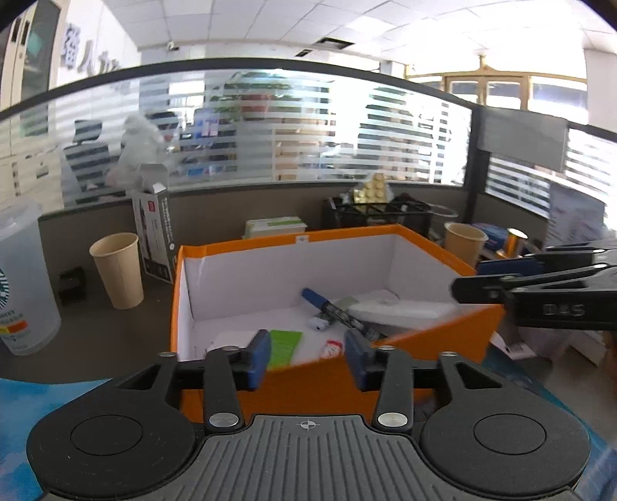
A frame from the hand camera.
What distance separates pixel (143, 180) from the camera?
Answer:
Somewhere near 37.5 centimetres.
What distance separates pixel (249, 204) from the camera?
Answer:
Somewhere near 47.3 centimetres.
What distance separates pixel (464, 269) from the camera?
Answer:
Somewhere near 28.4 centimetres.
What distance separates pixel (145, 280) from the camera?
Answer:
Somewhere near 42.2 centimetres.
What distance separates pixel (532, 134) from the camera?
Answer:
Somewhere near 42.6 centimetres.
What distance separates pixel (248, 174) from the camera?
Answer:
Somewhere near 45.6 centimetres.
